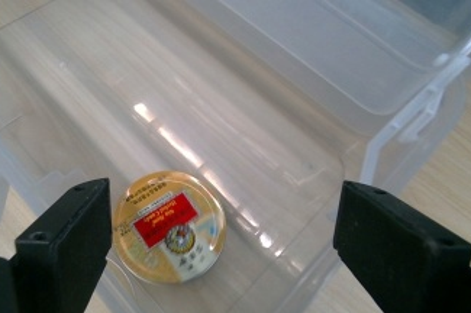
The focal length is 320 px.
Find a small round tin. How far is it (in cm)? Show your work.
Location: (168, 213)
Endpoints: (169, 171), (169, 283)
Size in pixels = 283 - 171 = 112 px
Actual size ≈ 7.0 cm
Distance from the camera = focal length × actual size / size in pixels = 320 × 7.0 / 112 = 20.0 cm
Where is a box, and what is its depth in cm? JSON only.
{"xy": [76, 92], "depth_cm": 26.2}
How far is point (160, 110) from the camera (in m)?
0.257
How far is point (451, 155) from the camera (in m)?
0.253
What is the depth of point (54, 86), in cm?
26.3
